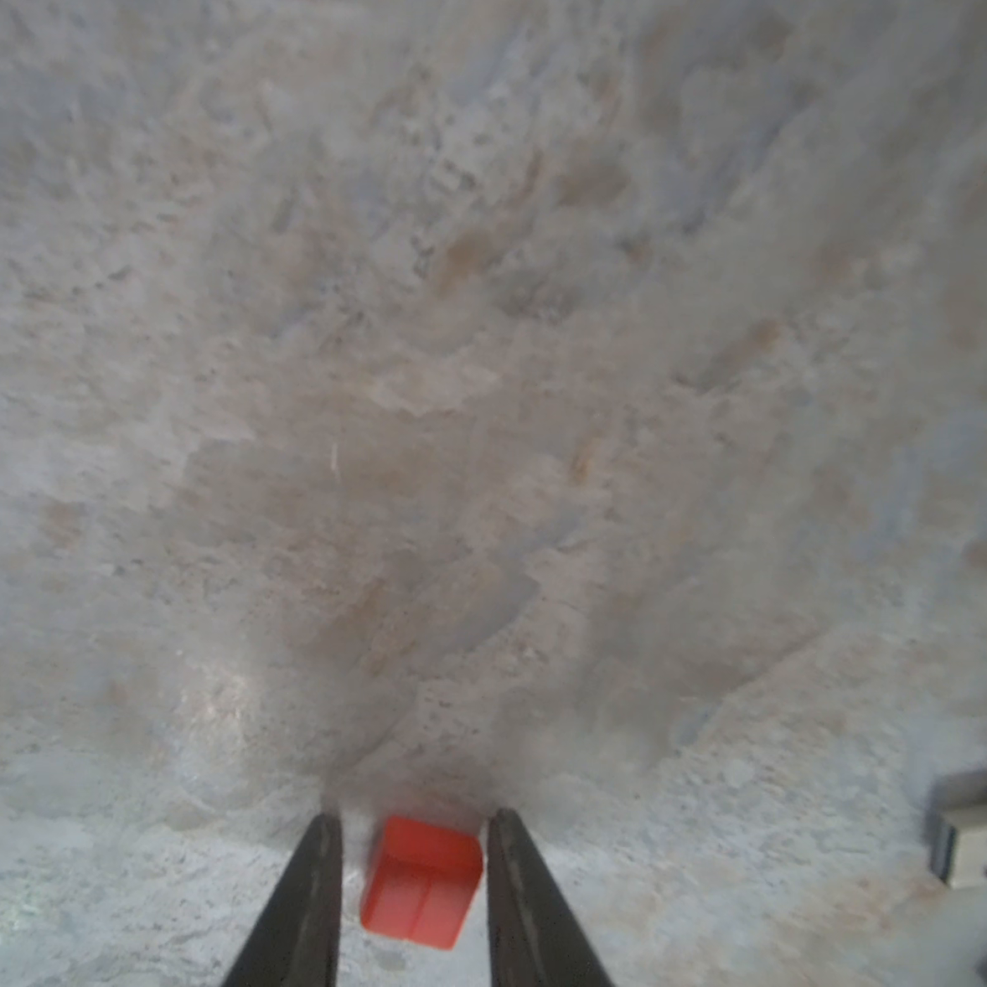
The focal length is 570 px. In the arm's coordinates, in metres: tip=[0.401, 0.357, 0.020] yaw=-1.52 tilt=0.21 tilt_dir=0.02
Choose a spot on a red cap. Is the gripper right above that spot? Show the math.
Red cap: at (421, 881)
Spot straight below the gripper: (418, 836)
Offset right in the picture: about 0.000 m
Offset up in the picture: about -0.002 m
Picture right, in the arm's axes = (cos(yaw), sin(yaw)) = (cos(-1.52), sin(-1.52)) = (0.051, -0.999)
Picture up, in the arm's axes = (-sin(yaw), cos(yaw)) = (0.999, 0.051)
Move = offset right * picture right + offset up * picture up = 0.000 * (0.051, -0.999) + (-0.002) * (0.999, 0.051) = (-0.002, 0.000) m
New position = tip + move = (0.401, 0.357) + (-0.002, 0.000) = (0.399, 0.357) m
Distance to move = sqrt((-0.002)^2 + 0.000^2) = 0.002 m
Lined up (within 0.02 m)? 0.002 < 0.02, so yes
